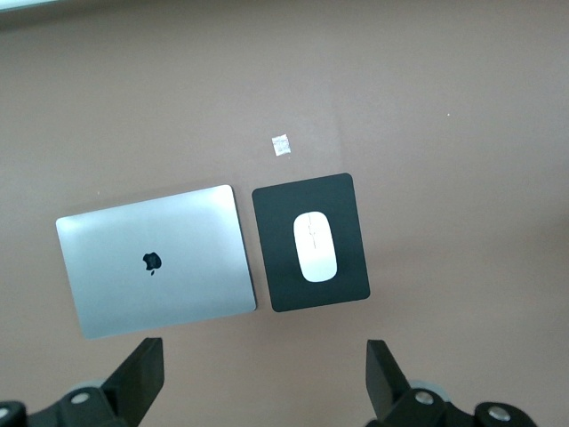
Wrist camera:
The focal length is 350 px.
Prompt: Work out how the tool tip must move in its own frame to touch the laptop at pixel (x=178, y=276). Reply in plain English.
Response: You'd move 169 millimetres left, 69 millimetres down and 395 millimetres forward.

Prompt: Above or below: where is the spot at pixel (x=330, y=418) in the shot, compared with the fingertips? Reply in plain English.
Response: The spot at pixel (x=330, y=418) appears below the fingertips in the shot.

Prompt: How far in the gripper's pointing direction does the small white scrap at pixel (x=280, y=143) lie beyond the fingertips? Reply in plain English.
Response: Roughly 395 millimetres.

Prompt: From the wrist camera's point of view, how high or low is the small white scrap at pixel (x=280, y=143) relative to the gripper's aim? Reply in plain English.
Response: 145 millimetres up relative to the gripper axis.

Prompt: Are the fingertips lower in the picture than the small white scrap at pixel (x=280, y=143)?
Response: Yes.

